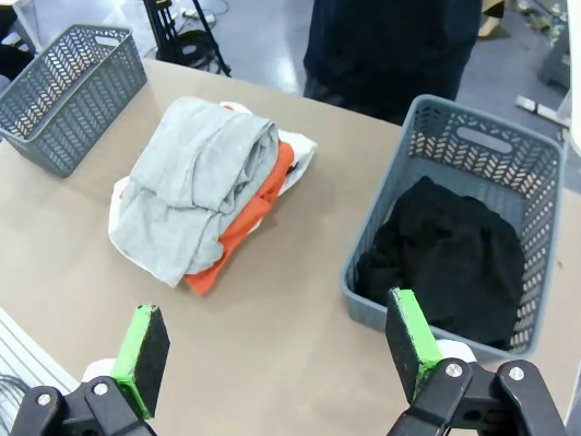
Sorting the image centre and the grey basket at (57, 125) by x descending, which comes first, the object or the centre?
the centre
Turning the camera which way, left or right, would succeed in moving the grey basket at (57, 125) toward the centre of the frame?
left
